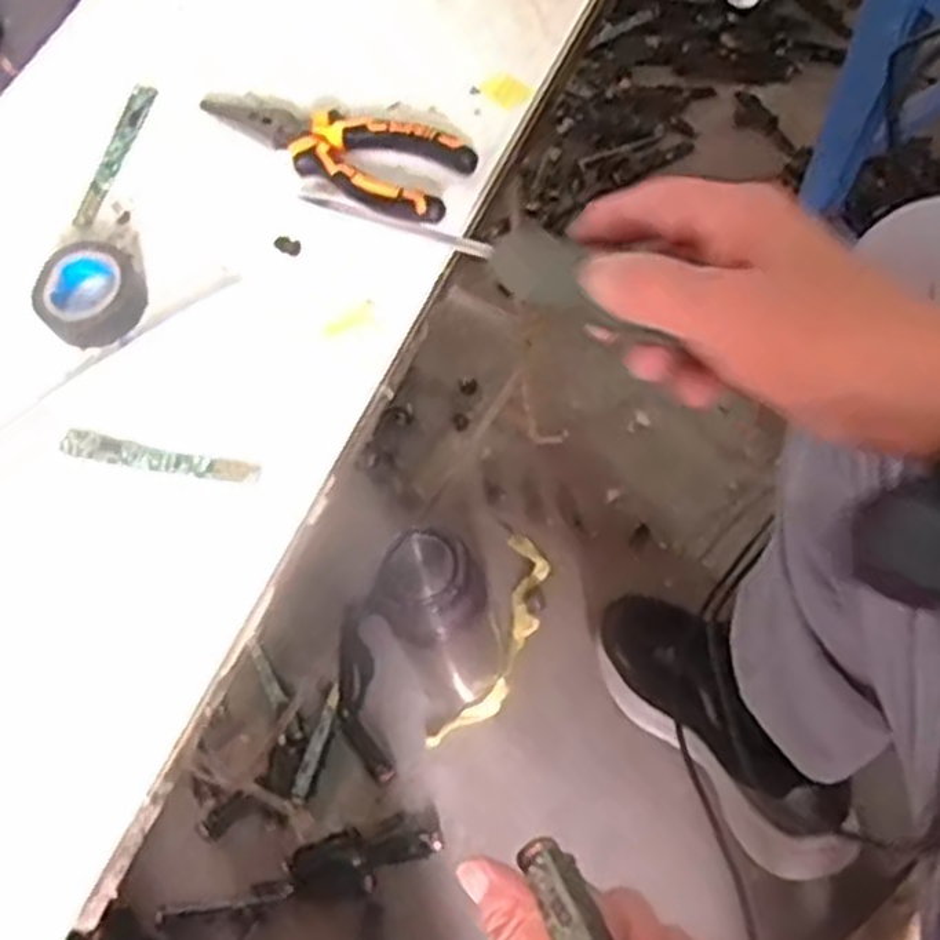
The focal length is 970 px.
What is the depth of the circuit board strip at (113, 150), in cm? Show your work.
Edges: (147, 86), (80, 229)
Real span parallel to the image plane ~ 8.7 cm
Span in the image = sqrt((147 - 80)**2 + (229 - 86)**2) = 158 px
Distance from the camera = focal length * real span / span in the image = 970 * 8.7 / 158 = 53.4 cm
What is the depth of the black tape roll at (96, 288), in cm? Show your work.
Edges: (31, 295), (148, 295)
Real span parallel to the image plane ~ 5.8 cm
Span in the image = 148 - 31 = 117 px
Distance from the camera = focal length * real span / span in the image = 970 * 5.8 / 117 = 48.1 cm
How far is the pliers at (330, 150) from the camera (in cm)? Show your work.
Edges: (201, 109), (477, 164)
Real span parallel to the image plane ~ 14.7 cm
Span in the image = sqrt((477 - 201)**2 + (164 - 109)**2) = 281 px
Distance from the camera = focal length * real span / span in the image = 970 * 14.7 / 281 = 50.7 cm
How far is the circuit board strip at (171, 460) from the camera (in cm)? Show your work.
Edges: (61, 440), (256, 478)
Real span parallel to the image plane ~ 9.0 cm
Span in the image = sqrt((256 - 61)**2 + (478 - 440)**2) = 199 px
Distance from the camera = focal length * real span / span in the image = 970 * 9.0 / 199 = 43.9 cm
